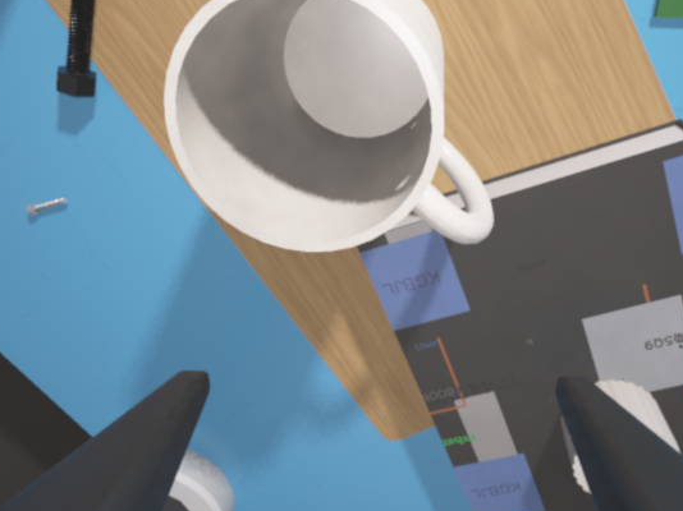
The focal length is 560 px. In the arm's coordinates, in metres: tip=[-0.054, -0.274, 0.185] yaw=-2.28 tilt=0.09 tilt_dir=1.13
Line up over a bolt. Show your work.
Bolt: at (81, 37)
Spot straight below the gripper: (420, 129)
Offset right in the image ≈ -0.150 m
Offset up in the image ≈ 0.038 m
Image right, in the arm's axes = (cos(yaw), sin(yaw)) = (cos(-2.28), sin(-2.28)) = (-0.651, -0.759)
Image up, in the arm's axes = (-sin(yaw), cos(yaw)) = (0.759, -0.651)
Move = offset right * image right + offset up * image up = -0.150 * (-0.651, -0.759) + 0.038 * (0.759, -0.651) = (0.126, 0.089) m
New position = tip + move = (-0.054, -0.274) + (0.126, 0.089) = (0.072, -0.185) m
Length of the move = sqrt(0.126^2 + 0.089^2) = 0.154 m
Lined up before the move (within 0.02 m)? 0.154 >= 0.02, so no
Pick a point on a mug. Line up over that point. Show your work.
Mug: at (319, 113)
Spot straight below the gripper: (420, 129)
Offset right in the image ≈ -0.046 m
Offset up in the image ≈ 0.006 m
Image right, in the arm's axes = (cos(yaw), sin(yaw)) = (cos(-2.28), sin(-2.28)) = (-0.651, -0.759)
Image up, in the arm's axes = (-sin(yaw), cos(yaw)) = (0.759, -0.651)
Move = offset right * image right + offset up * image up = -0.046 * (-0.651, -0.759) + 0.006 * (0.759, -0.651) = (0.035, 0.031) m
New position = tip + move = (-0.054, -0.274) + (0.035, 0.031) = (-0.019, -0.243) m
Length of the move = sqrt(0.035^2 + 0.031^2) = 0.047 m
Lined up before the move (within 0.02 m)? 0.047 >= 0.02, so no
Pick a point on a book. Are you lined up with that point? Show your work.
Book: at (574, 302)
Spot straight below the gripper: (420, 129)
Offset right in the image ≈ 0.075 m
Offset up in the image ≈ -0.072 m
Image right, in the arm's axes = (cos(yaw), sin(yaw)) = (cos(-2.28), sin(-2.28)) = (-0.651, -0.759)
Image up, in the arm's axes = (-sin(yaw), cos(yaw)) = (0.759, -0.651)
Move = offset right * image right + offset up * image up = 0.075 * (-0.651, -0.759) + (-0.072) * (0.759, -0.651) = (-0.103, -0.010) m
New position = tip + move = (-0.054, -0.274) + (-0.103, -0.010) = (-0.157, -0.284) m
Length of the move = sqrt((-0.103)^2 + (-0.010)^2) = 0.103 m
Lined up (within 0.02 m)? 0.103 >= 0.02, so no
